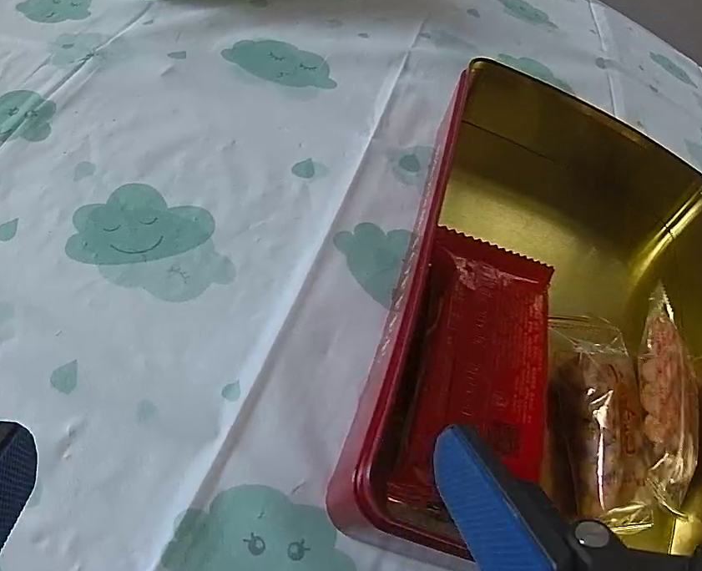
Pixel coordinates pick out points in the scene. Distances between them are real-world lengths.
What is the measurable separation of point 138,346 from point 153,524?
7.1 cm

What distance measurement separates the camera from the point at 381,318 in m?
0.221

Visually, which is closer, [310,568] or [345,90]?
[310,568]

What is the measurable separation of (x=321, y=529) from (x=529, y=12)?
0.459 meters

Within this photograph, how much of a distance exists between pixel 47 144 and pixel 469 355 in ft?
0.755

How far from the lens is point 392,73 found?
1.025 feet

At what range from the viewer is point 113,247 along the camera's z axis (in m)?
0.209

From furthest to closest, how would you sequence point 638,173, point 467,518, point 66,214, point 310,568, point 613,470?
1. point 638,173
2. point 66,214
3. point 613,470
4. point 310,568
5. point 467,518

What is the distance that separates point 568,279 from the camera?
25.7cm

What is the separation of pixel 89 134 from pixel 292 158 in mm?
110

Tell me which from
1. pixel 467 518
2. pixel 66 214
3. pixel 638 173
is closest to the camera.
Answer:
pixel 467 518

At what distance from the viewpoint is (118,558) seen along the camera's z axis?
14.9 cm

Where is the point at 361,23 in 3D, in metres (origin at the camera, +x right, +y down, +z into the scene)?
(0.015, -0.187, 0.339)

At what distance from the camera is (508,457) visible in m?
0.169

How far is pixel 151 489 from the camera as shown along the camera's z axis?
0.539ft

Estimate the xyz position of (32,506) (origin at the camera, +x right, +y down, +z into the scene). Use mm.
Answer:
(-112, 83, 149)

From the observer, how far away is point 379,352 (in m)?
0.206

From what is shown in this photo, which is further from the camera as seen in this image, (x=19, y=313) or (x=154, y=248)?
(x=154, y=248)

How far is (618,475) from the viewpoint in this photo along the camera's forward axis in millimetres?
185

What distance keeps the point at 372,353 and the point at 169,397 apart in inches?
3.30

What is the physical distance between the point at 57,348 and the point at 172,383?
0.051 meters

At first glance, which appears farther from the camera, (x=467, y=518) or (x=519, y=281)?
(x=519, y=281)

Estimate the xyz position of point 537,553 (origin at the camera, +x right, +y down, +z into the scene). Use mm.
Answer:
(33, 43, 73)
